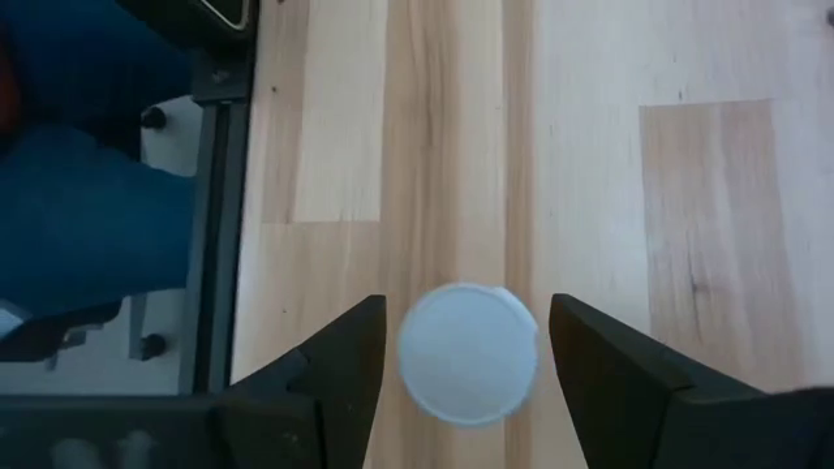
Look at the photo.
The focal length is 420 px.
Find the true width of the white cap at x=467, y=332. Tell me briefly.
It's about 27 mm across.
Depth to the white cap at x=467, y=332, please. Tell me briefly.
About 85 mm from the camera.
